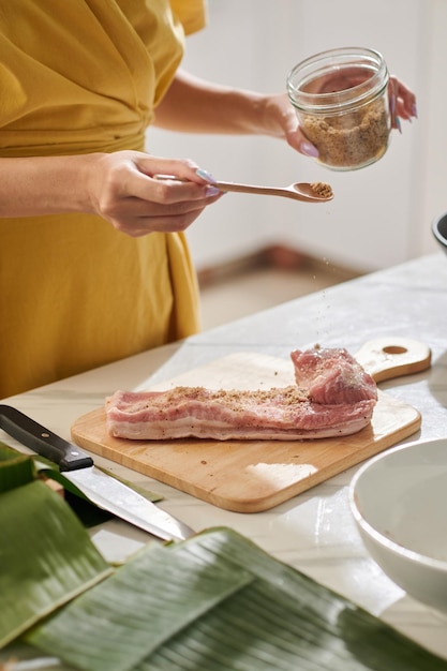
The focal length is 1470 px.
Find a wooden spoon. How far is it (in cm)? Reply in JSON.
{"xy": [286, 192], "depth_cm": 123.6}
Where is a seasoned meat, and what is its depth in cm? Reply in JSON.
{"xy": [254, 409], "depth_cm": 123.4}
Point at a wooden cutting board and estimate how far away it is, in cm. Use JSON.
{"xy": [262, 460], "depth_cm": 119.3}
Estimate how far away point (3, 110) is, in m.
1.31
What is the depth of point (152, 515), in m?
1.11
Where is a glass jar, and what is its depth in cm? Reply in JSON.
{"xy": [343, 105], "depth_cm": 128.9}
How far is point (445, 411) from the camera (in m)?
1.29
